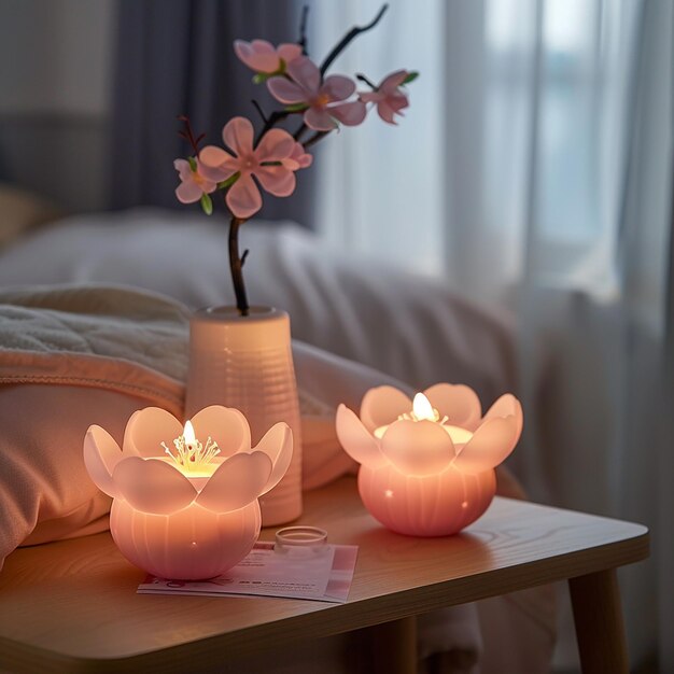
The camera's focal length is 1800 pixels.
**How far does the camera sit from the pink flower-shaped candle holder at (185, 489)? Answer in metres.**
Estimated at 1.027 m.

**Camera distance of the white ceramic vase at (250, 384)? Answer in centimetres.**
116.0 cm, roughly.

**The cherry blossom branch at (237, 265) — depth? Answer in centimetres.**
Maybe 115.4 cm.

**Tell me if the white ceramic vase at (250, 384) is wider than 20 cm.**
Nope.

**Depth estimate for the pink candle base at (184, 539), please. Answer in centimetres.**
103.8 cm.

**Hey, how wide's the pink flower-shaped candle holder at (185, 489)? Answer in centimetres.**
About 10.0 cm, judging by the image.

